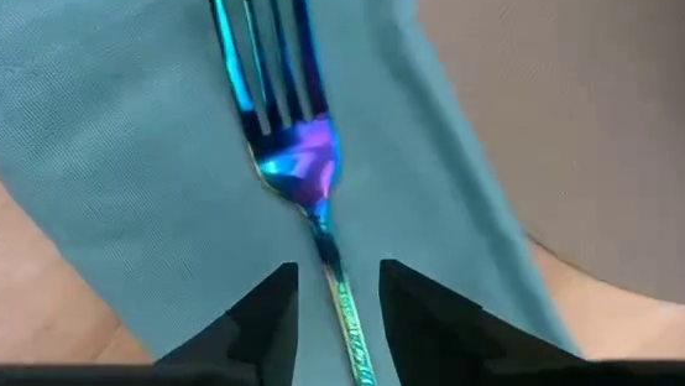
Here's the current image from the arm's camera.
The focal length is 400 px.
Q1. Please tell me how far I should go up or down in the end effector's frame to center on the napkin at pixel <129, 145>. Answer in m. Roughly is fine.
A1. up by 0.03 metres

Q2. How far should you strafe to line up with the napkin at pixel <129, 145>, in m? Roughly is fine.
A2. left by 0.06 metres

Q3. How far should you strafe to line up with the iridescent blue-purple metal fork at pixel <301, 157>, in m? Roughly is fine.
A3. left by 0.01 metres

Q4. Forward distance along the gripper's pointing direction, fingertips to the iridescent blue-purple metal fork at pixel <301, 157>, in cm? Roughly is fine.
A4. 2 centimetres

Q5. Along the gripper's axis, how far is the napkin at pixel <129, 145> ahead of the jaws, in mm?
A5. 17 millimetres

